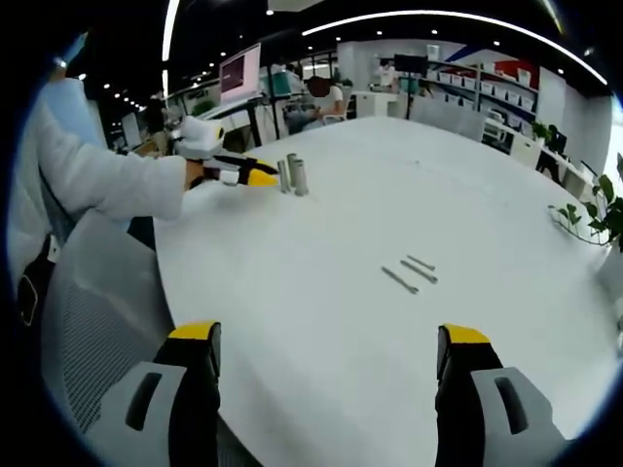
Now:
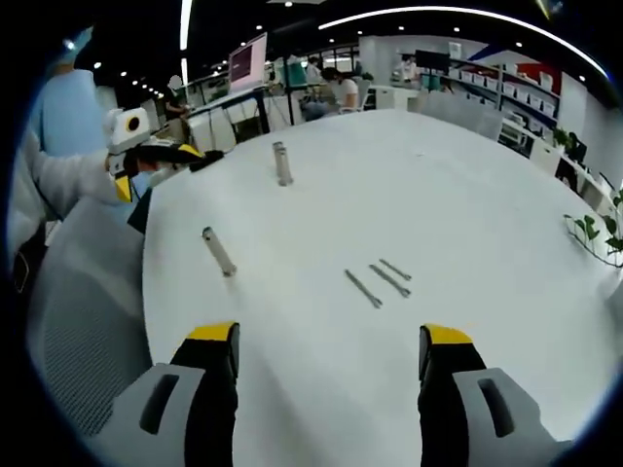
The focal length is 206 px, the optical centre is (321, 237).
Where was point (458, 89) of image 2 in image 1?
[436, 90]
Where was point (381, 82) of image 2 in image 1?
[360, 87]
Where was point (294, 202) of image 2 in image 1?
[316, 211]
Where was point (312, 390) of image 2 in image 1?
[380, 371]
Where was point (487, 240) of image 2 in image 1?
[485, 233]
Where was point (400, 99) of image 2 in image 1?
[381, 104]
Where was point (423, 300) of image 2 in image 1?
[447, 284]
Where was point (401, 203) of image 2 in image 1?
[411, 207]
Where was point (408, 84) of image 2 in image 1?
[388, 88]
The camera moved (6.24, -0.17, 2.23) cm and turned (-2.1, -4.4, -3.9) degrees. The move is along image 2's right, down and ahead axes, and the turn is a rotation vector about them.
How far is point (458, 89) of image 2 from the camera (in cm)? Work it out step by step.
Same point in image 1: (436, 90)
Lens distortion: too large to triangulate
Depth ≈ 300.7 cm
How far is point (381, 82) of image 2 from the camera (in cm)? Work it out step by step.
Same point in image 1: (360, 87)
Lens distortion: too large to triangulate
Depth ≈ 388.2 cm
